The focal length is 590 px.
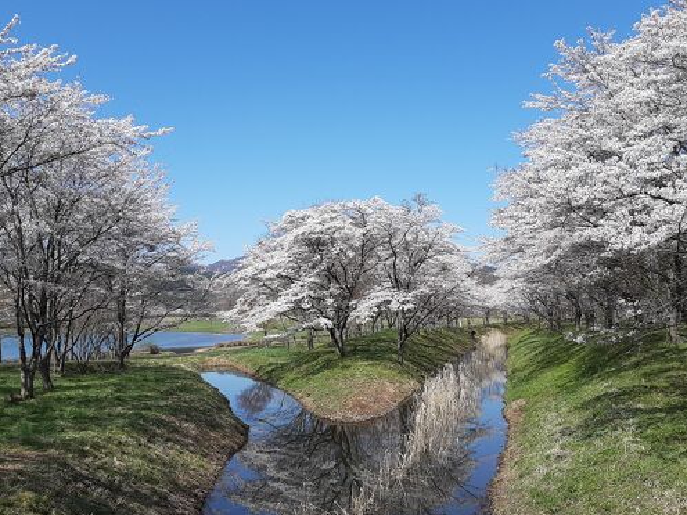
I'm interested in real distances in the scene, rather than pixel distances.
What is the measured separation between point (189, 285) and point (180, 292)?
1.44 meters

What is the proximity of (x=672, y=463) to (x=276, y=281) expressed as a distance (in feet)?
127

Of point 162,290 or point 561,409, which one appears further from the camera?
point 162,290

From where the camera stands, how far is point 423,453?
93.2 feet

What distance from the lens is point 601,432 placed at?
71.4 feet

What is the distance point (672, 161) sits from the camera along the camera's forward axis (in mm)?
19395

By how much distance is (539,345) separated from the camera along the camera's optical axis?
61849 mm

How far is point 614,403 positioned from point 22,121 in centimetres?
2647

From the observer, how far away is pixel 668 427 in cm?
1981

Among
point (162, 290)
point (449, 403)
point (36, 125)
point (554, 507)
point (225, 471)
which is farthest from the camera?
point (162, 290)

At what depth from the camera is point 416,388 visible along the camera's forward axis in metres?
45.3

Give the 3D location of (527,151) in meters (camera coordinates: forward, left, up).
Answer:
(33.40, -10.41, 6.01)

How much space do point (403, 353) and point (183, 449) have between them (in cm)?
3160

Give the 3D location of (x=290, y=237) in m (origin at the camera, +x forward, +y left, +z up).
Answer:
(47.77, 4.35, 1.64)

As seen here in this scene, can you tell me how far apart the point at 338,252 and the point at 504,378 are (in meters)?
21.0

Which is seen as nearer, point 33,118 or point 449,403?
point 33,118

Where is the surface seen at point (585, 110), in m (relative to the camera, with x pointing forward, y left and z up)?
(33.24, -13.63, 8.32)

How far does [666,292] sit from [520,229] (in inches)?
308

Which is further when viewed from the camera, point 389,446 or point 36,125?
point 389,446

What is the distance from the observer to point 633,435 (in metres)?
20.2

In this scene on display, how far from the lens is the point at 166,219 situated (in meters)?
50.4

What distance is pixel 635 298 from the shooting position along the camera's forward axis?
1261 inches

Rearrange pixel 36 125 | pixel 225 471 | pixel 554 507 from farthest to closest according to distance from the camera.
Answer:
pixel 225 471, pixel 36 125, pixel 554 507
